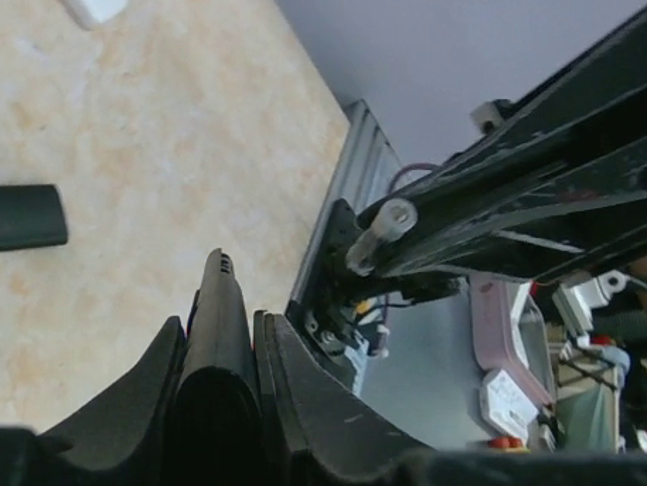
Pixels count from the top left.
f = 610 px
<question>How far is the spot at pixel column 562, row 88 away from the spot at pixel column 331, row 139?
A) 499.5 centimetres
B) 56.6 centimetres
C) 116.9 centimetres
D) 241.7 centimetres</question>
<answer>B</answer>
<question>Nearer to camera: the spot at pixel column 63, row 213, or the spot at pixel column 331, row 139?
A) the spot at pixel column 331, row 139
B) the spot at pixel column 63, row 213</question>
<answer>B</answer>
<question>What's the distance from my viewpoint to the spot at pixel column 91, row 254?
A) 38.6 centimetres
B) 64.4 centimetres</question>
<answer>A</answer>
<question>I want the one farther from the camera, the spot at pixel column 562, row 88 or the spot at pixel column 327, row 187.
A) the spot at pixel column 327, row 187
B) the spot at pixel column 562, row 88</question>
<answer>A</answer>
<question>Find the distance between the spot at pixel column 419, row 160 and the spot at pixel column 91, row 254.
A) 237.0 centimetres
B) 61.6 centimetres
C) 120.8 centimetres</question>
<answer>B</answer>
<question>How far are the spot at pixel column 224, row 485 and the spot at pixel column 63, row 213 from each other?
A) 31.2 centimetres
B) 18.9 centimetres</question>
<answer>A</answer>
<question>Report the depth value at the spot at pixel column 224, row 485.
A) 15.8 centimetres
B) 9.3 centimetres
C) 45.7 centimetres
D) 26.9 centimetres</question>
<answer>B</answer>
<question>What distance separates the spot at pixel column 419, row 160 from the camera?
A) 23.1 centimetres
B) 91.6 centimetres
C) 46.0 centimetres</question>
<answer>B</answer>
